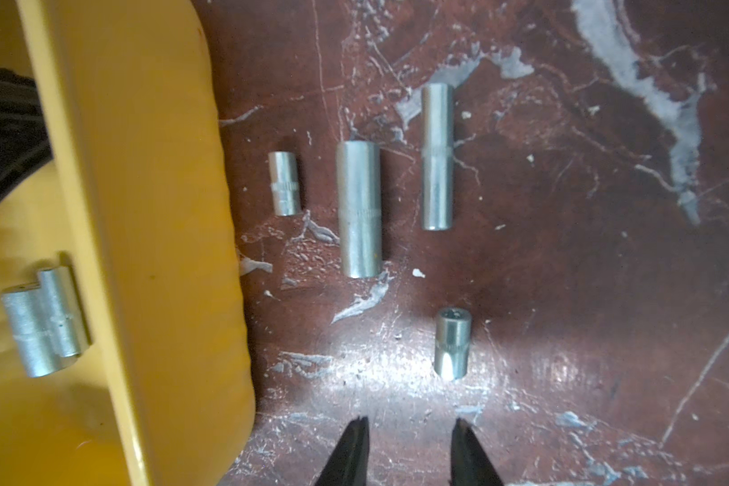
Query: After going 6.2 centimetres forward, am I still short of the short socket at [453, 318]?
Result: No
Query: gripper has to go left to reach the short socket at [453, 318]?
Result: No
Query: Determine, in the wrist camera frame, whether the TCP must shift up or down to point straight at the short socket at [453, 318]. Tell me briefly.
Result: Up, as the camera sees it.
